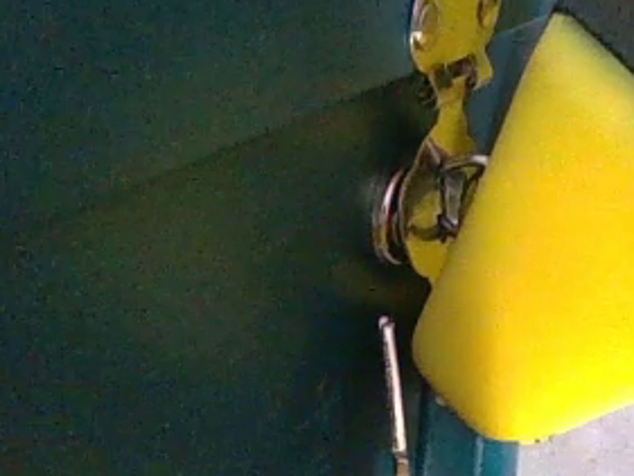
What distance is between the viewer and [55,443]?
0.06 metres

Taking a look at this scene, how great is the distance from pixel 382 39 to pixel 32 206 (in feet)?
0.14

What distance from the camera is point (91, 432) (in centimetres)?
6.5

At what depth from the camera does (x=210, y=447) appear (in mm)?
76

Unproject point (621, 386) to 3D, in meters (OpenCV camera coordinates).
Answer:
(0.028, 0.014, 0.078)

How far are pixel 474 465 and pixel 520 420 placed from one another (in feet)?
0.04

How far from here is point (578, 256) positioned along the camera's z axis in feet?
0.25

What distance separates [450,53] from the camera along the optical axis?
97 millimetres

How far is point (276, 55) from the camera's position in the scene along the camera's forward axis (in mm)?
72

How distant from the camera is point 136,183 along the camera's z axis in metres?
0.06

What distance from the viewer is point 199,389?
0.07 m

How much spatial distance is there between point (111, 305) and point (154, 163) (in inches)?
0.42

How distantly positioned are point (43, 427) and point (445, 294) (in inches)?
1.62

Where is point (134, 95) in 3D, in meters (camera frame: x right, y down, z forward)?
(-0.012, -0.009, 0.061)

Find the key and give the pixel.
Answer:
[400,432]

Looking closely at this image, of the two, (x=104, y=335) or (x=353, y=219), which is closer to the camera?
(x=104, y=335)

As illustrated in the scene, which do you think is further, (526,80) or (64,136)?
(526,80)

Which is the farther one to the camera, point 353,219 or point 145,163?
point 353,219
